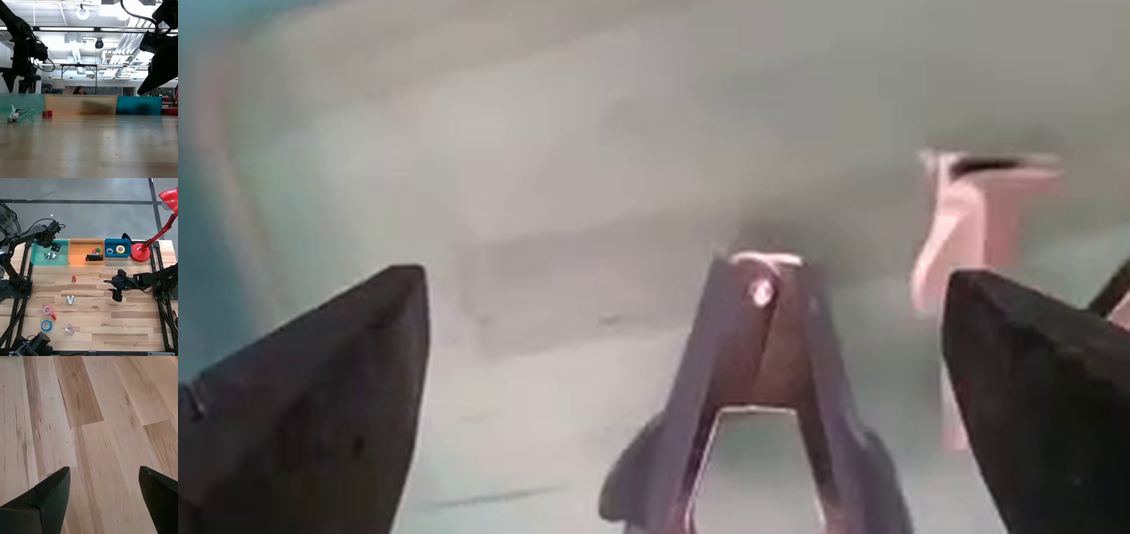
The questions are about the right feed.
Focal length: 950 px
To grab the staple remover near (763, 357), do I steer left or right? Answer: right
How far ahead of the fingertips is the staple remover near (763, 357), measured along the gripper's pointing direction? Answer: 1.8 inches
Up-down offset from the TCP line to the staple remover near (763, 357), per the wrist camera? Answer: 1.2 inches down
